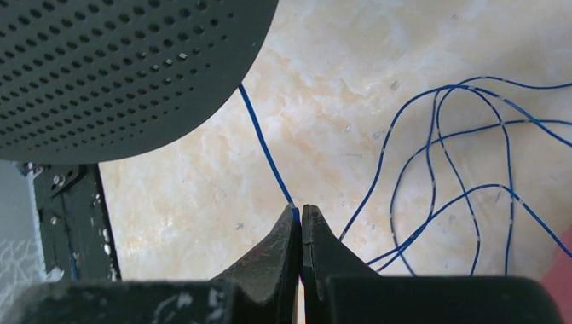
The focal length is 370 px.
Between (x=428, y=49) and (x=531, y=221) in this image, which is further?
(x=428, y=49)

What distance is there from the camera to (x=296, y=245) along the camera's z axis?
0.355 ft

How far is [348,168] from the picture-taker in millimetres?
280

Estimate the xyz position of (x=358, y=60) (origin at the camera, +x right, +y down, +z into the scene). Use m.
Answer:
(0.058, -0.080, 0.288)

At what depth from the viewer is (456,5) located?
25.2cm

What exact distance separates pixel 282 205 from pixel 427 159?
12.2 centimetres

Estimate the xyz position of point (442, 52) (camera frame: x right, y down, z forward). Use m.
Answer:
(0.111, -0.078, 0.253)

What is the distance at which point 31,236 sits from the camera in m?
0.496

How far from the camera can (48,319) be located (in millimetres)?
33

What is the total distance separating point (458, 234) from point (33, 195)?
0.523 meters

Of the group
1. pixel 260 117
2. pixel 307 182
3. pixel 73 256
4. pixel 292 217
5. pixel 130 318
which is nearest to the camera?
pixel 130 318

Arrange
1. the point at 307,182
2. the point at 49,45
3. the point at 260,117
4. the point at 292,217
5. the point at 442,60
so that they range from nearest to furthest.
the point at 49,45 < the point at 292,217 < the point at 442,60 < the point at 307,182 < the point at 260,117

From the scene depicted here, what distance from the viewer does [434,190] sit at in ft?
0.800

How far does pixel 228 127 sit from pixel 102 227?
0.660 feet

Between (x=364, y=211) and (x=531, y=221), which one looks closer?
(x=531, y=221)

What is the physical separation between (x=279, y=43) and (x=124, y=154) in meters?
0.231

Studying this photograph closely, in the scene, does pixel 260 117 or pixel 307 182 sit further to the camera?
pixel 260 117

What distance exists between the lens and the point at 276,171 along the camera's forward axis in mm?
314

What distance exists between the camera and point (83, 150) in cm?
13.0

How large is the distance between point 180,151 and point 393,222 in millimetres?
227

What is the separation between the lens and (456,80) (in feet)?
0.806

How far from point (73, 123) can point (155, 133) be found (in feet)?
0.076

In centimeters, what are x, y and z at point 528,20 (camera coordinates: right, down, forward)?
(15.7, -9.2, 22.6)
